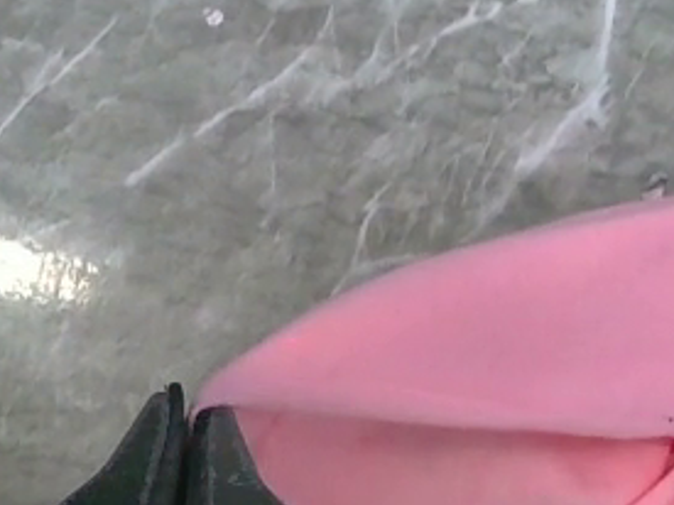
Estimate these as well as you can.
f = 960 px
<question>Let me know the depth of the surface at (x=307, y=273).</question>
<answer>Relative to the camera, the surface at (x=307, y=273) sits at a depth of 336mm.</answer>
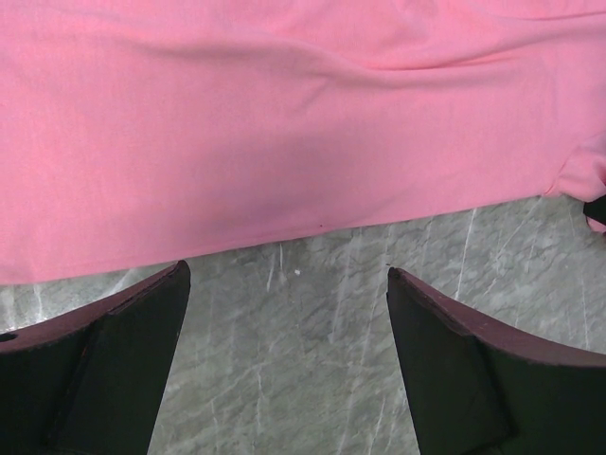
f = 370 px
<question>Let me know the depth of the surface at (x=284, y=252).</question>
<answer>Relative to the camera, the surface at (x=284, y=252) sits at a depth of 239mm.</answer>
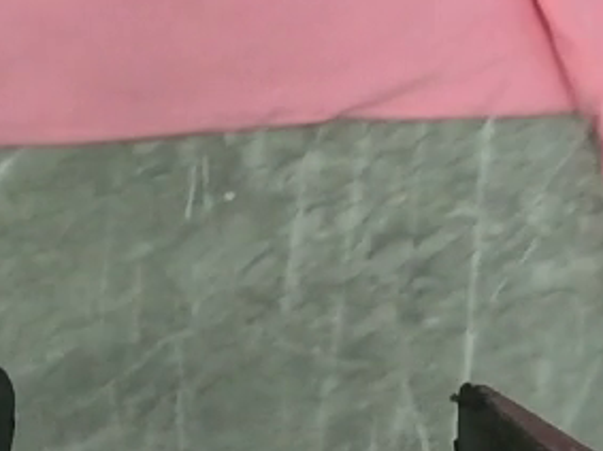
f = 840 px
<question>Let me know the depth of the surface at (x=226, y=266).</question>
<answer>Relative to the camera, the surface at (x=226, y=266) sits at a depth of 378mm.</answer>
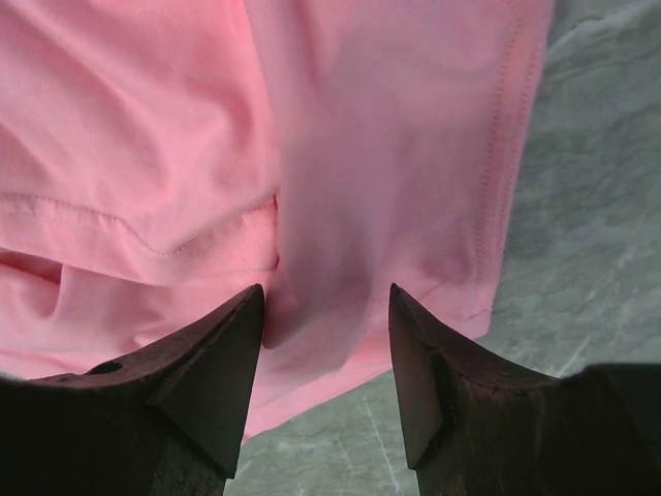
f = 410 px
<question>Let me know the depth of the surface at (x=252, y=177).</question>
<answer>Relative to the camera, the surface at (x=252, y=177) sits at a depth of 129mm.</answer>
